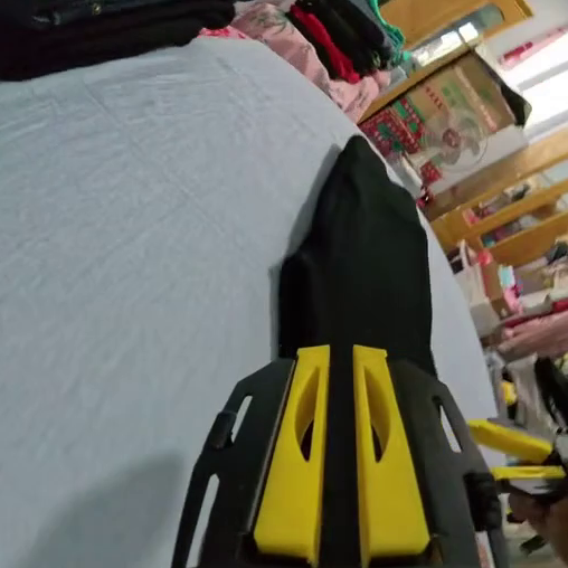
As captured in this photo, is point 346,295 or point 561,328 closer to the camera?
point 346,295

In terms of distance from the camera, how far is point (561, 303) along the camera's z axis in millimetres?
1735

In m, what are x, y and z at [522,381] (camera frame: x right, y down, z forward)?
(1.267, 0.469, 1.307)

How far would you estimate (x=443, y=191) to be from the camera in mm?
3357

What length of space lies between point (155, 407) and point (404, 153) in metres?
2.774

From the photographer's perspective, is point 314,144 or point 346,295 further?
point 314,144

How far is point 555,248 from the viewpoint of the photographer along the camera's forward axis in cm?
224.7

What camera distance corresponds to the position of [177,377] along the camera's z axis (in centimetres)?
23.4

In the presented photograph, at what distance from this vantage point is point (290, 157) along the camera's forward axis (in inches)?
19.41

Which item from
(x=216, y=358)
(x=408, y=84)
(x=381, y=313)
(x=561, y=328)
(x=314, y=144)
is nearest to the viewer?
(x=216, y=358)

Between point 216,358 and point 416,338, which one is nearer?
point 216,358

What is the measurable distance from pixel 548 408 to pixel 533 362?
27.2 centimetres

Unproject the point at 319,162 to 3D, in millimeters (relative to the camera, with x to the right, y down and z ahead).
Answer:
(55, -215, 545)

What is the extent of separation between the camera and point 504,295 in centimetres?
206.3

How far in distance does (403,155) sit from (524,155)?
153.9 cm

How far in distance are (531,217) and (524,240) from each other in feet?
1.134

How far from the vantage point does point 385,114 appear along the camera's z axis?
2.533 m

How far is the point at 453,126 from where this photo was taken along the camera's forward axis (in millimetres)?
2020

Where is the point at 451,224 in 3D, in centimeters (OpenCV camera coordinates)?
(170.0, -69.4, 301.4)

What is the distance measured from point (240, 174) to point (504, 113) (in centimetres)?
288.6

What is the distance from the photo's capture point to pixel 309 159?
52.7 cm

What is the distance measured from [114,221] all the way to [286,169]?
286 millimetres

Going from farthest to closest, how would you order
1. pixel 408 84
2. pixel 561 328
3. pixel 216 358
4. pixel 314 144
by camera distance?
pixel 408 84 > pixel 561 328 > pixel 314 144 > pixel 216 358
